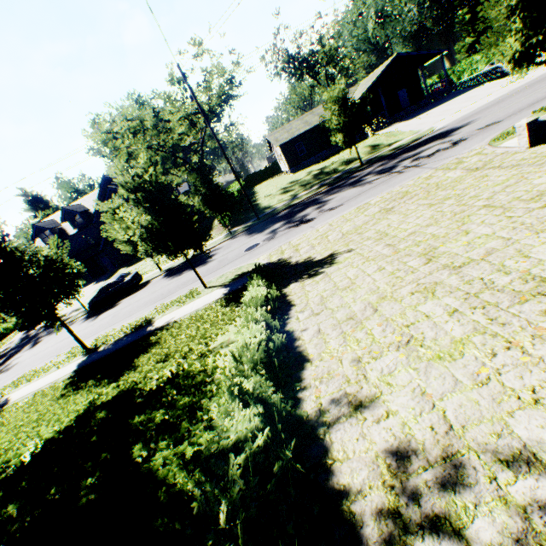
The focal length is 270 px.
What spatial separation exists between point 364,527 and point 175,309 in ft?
38.2

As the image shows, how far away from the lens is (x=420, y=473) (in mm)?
2402

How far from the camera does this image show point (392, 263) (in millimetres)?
6480

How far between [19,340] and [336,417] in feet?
126

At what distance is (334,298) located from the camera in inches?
247

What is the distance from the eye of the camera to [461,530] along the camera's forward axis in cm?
197

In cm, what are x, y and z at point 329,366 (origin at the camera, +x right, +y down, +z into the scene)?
(88, 145, 425)

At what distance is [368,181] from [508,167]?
8.59m

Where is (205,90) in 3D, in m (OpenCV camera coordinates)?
(-6.31, -16.95, 25.41)

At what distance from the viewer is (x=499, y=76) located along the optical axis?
2911 cm

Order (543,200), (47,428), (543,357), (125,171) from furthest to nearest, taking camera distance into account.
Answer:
(125,171) → (47,428) → (543,200) → (543,357)

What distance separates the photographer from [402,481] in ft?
7.91

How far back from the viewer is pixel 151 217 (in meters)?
10.6

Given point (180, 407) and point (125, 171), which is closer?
point (180, 407)

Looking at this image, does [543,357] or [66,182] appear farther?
[66,182]

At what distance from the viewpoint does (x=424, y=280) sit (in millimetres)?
5160

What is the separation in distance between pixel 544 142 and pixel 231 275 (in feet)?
41.9

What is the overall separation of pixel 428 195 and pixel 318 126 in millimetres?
31695

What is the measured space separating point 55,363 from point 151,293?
20.7 feet

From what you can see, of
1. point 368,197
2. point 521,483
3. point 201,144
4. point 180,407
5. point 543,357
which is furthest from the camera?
point 201,144

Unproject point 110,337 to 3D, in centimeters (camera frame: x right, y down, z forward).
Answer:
(-813, 322, 1366)

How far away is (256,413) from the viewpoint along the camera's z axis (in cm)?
330

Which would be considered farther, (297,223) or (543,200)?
(297,223)
